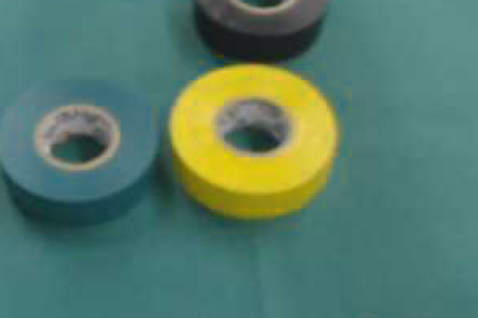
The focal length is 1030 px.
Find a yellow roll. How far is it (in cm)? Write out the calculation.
Location: (242, 183)
Opposite edges: (171, 141), (337, 141)
Span in pixels = 337 - 171 = 166 px
Real span ~ 7.4 cm
Depth = focal length * real span / span in pixels = 1030 * 7.4 / 166 = 45.9 cm
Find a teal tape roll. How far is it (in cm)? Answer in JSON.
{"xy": [55, 187], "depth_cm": 44.4}
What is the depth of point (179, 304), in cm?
43.7
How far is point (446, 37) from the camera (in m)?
0.53
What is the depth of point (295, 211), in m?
0.46
